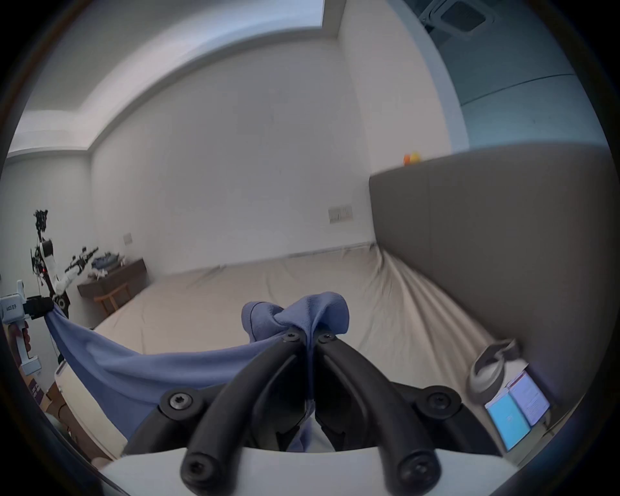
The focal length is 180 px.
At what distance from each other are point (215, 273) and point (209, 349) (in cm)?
82.4

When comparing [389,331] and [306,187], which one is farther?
[306,187]

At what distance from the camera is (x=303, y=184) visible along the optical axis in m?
1.261

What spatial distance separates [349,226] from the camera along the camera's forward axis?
1349 millimetres

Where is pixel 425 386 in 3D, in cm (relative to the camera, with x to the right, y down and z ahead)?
(26.2, 31.4, 28.2)

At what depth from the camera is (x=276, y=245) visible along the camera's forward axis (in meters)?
1.379

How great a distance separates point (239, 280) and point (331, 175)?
0.949 meters

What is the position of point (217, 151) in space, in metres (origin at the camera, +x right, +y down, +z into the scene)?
(-0.710, -0.740, 1.161)

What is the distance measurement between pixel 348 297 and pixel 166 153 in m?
1.770

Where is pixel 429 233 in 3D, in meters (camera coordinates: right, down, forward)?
(0.466, -0.058, 0.615)

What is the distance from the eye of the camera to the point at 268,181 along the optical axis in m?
1.248

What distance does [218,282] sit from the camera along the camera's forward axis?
3.586 feet

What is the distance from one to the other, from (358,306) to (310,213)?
2.744ft

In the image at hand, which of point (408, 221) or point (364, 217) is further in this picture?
point (364, 217)

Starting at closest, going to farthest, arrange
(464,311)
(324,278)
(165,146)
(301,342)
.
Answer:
1. (301,342)
2. (464,311)
3. (324,278)
4. (165,146)

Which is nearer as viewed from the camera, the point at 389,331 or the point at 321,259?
the point at 389,331

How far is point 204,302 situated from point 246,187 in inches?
33.28

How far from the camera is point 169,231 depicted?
4.313ft

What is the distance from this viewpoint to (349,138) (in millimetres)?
1165

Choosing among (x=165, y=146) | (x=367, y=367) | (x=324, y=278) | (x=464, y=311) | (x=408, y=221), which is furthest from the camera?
(x=165, y=146)

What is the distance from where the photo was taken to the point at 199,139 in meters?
1.117

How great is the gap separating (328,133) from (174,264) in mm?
1720

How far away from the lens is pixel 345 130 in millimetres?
1147
